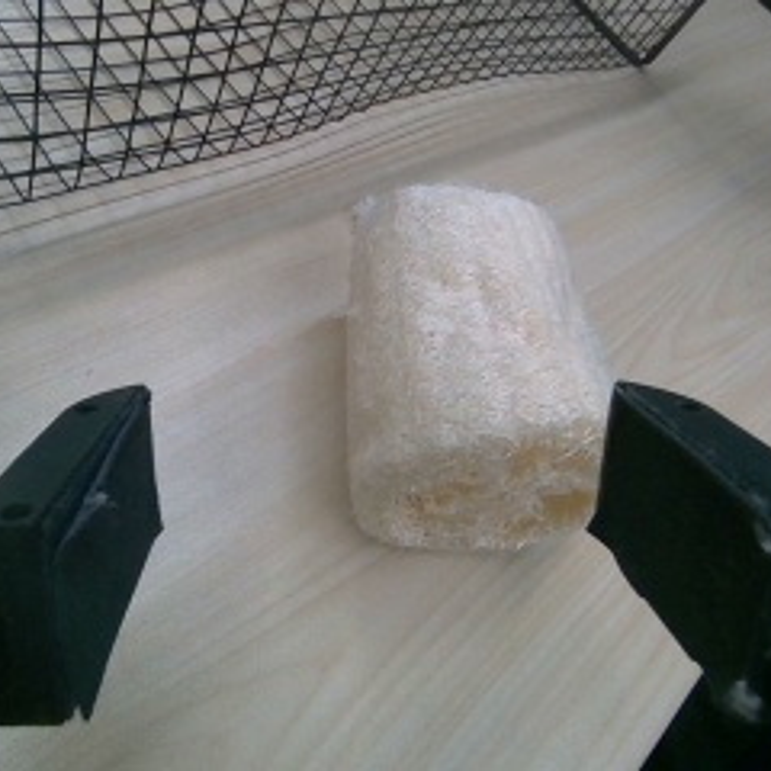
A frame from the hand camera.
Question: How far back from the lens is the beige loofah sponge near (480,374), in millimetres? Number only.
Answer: 144

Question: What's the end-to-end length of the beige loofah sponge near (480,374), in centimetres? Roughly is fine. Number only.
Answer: 9

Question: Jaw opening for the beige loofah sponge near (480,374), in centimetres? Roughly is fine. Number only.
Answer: 6

